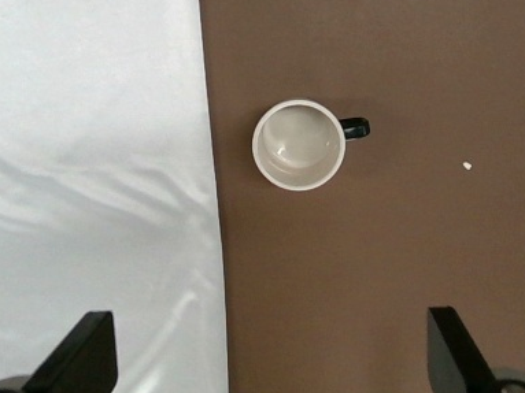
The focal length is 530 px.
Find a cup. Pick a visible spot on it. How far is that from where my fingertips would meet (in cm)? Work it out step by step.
Where the fingertips would meet: at (272, 317), depth ≈ 16.4 cm
Cup: at (299, 141), depth ≈ 62.6 cm
Ahead = object depth - fingertip depth = 62.6 - 16.4 = 46.2 cm
Right of the fingertips ≈ 0.1 cm
Down from the fingertips ≈ -3.9 cm
Distance = √(ahead² + right² + down²) = √(46.2² + 0.1² + (-3.9)²) = 46.4 cm
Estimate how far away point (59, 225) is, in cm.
63.7
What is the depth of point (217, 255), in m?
0.643
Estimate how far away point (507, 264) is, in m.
0.652
